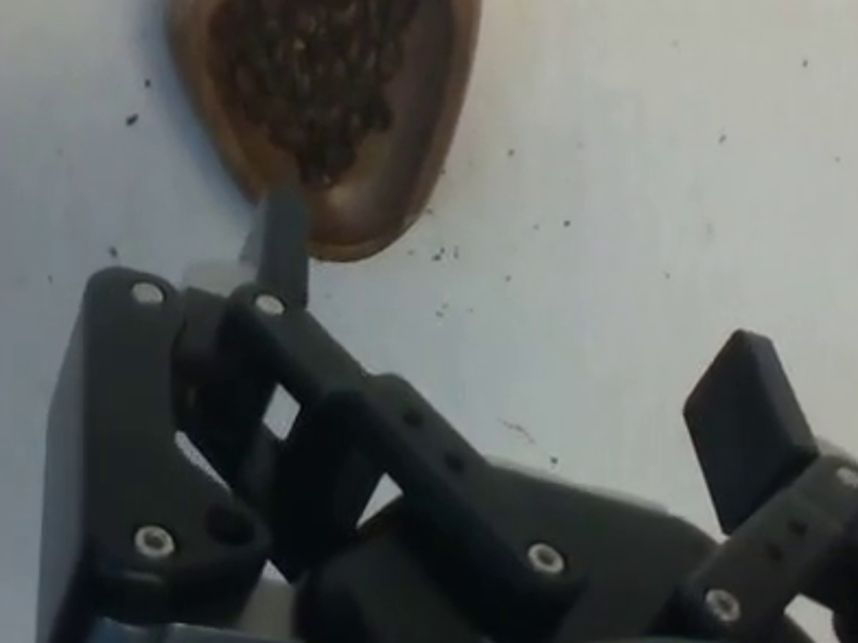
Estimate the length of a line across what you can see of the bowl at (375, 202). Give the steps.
Real size ≈ 6.8 cm
Edge pixels: (189, 92), (465, 92)
Size in pixels = 465 - 189 = 276 px
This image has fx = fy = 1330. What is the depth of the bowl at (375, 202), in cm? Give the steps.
Distance = focal length · real size / size in pixels = 1330 · 6.8 / 276 = 32.8 cm
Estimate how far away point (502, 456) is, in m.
0.449
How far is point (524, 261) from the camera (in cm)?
39.7
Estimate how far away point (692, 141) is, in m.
0.377
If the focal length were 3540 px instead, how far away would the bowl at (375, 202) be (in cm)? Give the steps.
Distance = focal length · real size / size in pixels = 3540 · 6.8 / 276 = 87.2 cm
